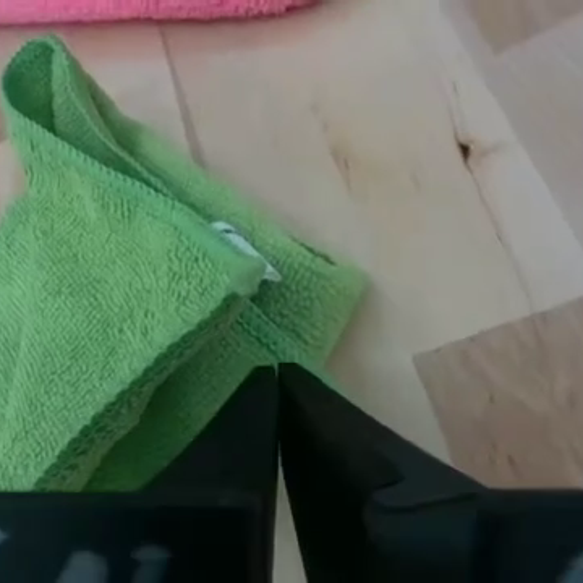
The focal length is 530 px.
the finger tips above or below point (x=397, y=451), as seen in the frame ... Above
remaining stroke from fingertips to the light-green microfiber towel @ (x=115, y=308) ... 2.7 cm
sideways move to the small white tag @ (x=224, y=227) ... Left by 1.0 cm
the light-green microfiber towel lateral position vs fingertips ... Left by 3.7 cm
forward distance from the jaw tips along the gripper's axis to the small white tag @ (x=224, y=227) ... 2.9 cm
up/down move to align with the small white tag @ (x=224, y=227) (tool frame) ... Up by 2.8 cm
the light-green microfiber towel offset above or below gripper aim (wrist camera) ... Up by 0.7 cm
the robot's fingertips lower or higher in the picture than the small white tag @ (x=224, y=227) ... Lower
